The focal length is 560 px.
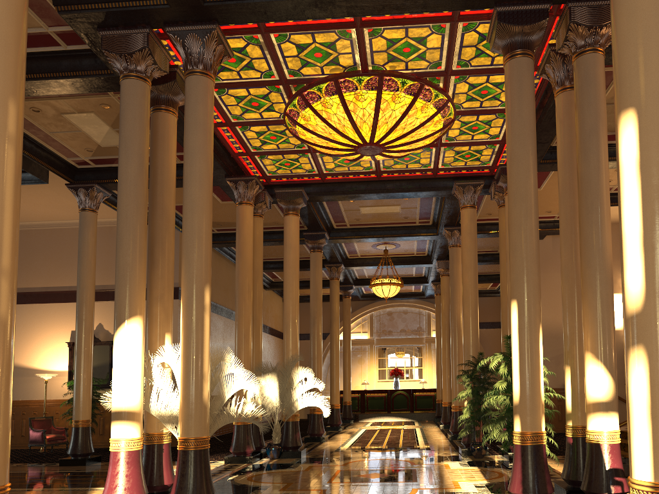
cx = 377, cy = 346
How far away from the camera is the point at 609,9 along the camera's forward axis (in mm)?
6475

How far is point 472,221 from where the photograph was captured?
40.0 ft

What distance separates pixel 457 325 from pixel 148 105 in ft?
33.4

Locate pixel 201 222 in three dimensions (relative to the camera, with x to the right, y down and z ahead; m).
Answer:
(-2.10, -1.50, 6.75)

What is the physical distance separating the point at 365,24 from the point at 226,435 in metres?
14.3

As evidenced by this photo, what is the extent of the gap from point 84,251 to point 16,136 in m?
9.26

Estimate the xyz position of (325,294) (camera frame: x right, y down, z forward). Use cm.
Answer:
(-245, -259, 2799)

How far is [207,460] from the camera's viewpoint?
262 inches

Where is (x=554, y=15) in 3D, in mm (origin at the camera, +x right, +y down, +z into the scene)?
(2240, -4208, 7112)

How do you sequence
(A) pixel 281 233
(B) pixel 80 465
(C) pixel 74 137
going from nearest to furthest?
(C) pixel 74 137
(B) pixel 80 465
(A) pixel 281 233

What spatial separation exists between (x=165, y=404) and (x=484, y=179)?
8742 millimetres

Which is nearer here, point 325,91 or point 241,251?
point 325,91

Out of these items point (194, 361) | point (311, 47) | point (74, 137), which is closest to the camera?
point (194, 361)

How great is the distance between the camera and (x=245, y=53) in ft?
25.8

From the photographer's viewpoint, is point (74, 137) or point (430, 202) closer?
point (74, 137)

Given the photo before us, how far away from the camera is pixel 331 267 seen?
1985 cm

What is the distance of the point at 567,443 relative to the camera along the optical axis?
7.20 meters

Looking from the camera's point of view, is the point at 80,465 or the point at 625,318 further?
the point at 80,465

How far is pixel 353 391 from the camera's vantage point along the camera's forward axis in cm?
2537

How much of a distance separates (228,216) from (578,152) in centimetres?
1078

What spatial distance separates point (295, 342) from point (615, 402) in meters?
7.48

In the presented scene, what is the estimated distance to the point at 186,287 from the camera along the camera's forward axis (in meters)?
6.67

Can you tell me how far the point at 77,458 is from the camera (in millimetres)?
11375
